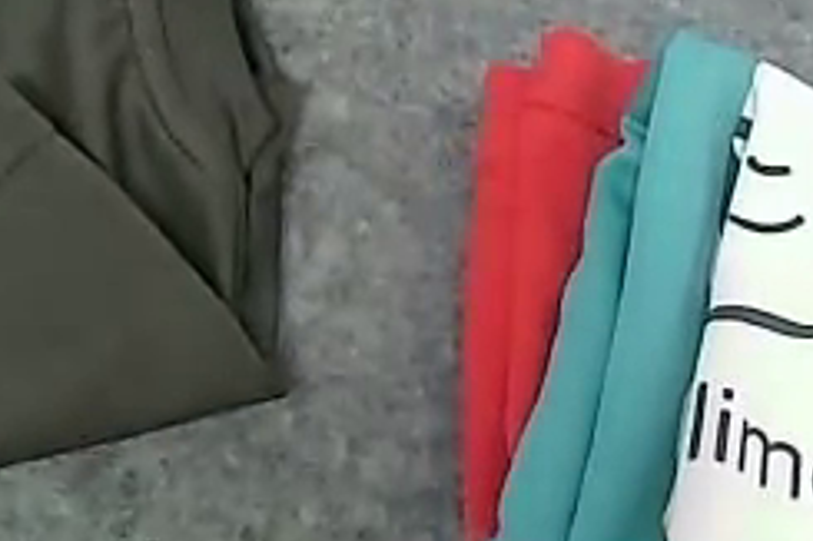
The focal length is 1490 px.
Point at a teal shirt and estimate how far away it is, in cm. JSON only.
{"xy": [579, 526], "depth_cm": 31.9}
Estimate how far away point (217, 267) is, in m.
0.330
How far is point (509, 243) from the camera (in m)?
0.350
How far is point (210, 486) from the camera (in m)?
0.323
